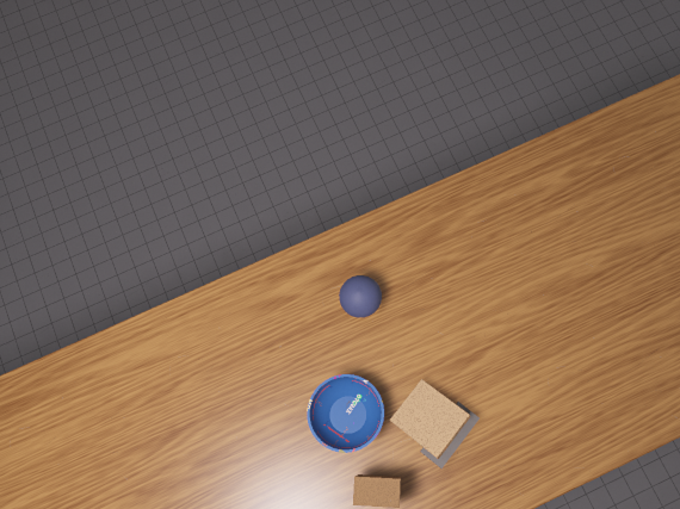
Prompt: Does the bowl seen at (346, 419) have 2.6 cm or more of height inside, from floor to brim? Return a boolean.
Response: True

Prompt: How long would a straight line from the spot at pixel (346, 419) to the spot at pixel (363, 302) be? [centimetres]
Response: 18.3

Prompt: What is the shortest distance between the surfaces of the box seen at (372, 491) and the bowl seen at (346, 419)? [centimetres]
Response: 3.3

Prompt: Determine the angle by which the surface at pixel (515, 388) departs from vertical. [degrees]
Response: 90

